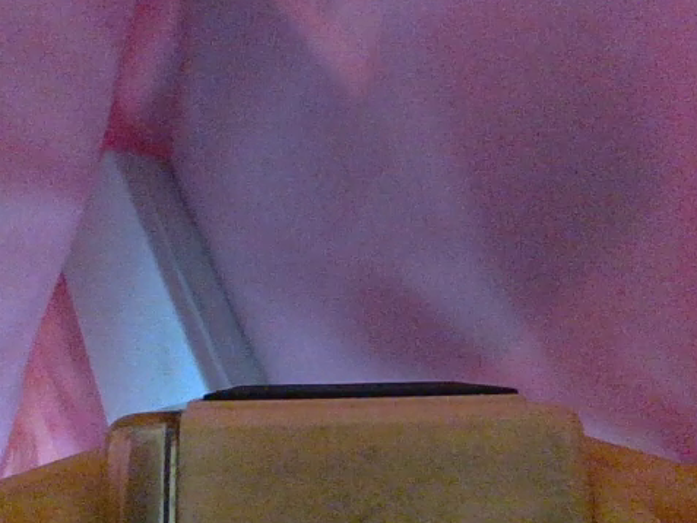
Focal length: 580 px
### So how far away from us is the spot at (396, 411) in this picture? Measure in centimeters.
7.4

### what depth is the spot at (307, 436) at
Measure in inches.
2.9

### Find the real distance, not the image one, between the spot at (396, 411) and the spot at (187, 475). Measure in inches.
1.1

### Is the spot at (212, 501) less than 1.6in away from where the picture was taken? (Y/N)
N

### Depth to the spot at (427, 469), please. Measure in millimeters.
72

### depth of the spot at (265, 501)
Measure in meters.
0.071

